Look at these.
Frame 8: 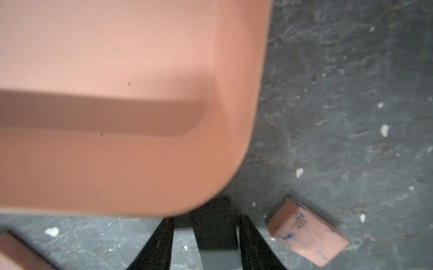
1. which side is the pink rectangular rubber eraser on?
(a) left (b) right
b
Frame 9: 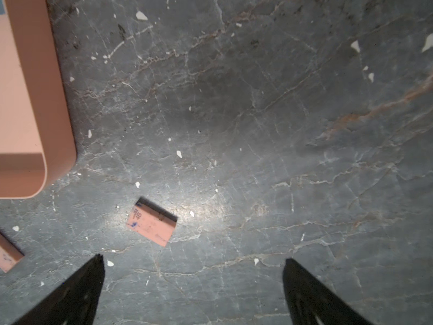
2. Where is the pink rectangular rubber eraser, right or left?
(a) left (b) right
a
